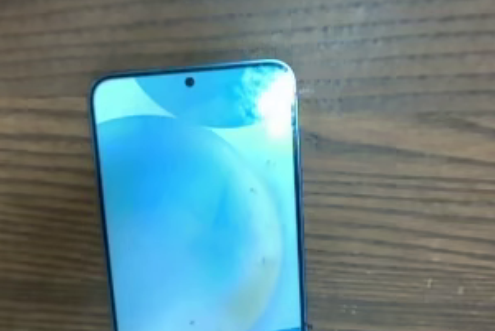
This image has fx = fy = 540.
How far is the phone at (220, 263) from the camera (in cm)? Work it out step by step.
True size ≈ 7.5 cm
Edges: (108, 271), (303, 258)
Size in the image = √((303 - 108)² + (271 - 258)²) = 195 px
Depth = focal length · true size / size in the image = 540 · 7.5 / 195 = 20.8 cm
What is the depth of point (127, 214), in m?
0.20
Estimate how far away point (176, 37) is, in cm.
20.0
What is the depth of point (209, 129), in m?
0.20
